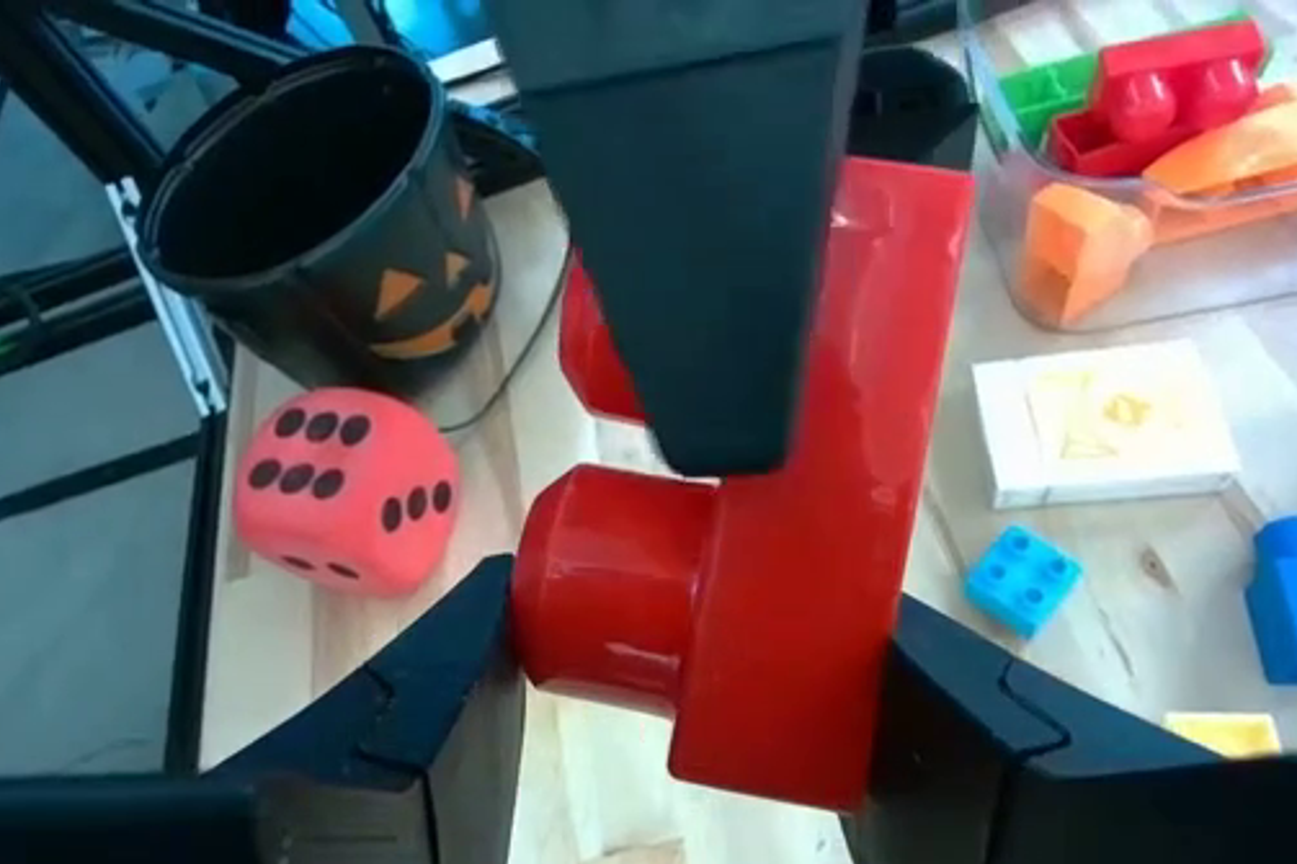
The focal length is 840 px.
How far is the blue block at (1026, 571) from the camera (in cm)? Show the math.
Actual size ≈ 3.7 cm
Opposite edges: (995, 618), (1045, 543)
Size in pixels = √((1045 - 995)² + (618 - 543)²) = 90 px
Distance = focal length · actual size / size in pixels = 840 · 3.7 / 90 = 34.5 cm
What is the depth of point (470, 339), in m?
0.491
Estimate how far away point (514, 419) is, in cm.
47.3
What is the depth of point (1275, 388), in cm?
36.4
